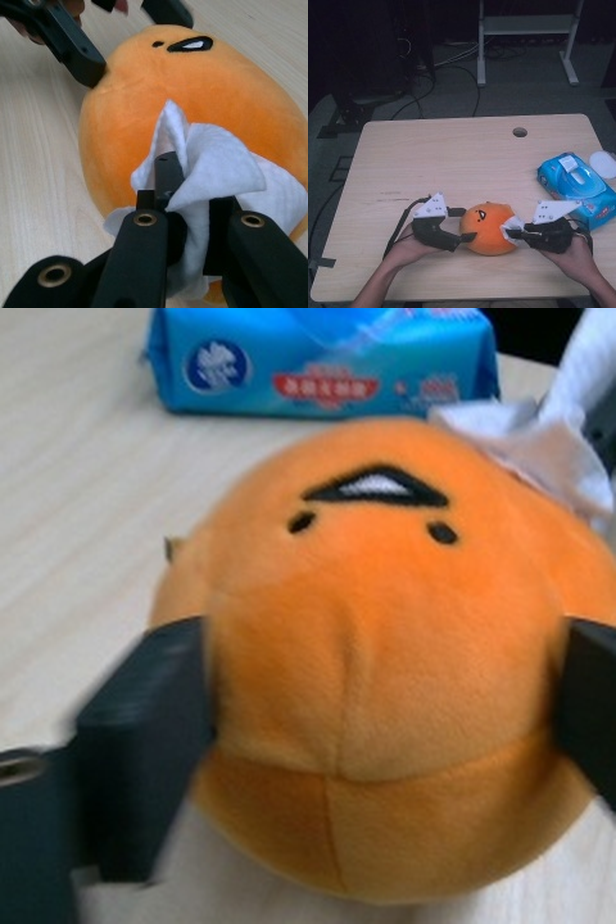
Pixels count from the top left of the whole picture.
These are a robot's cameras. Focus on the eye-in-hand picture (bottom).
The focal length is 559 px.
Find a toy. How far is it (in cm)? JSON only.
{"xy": [380, 655], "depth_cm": 8.2}
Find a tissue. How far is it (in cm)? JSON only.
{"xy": [571, 424], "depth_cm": 14.1}
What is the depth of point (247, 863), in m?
0.158
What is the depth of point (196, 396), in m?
0.316
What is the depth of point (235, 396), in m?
0.319
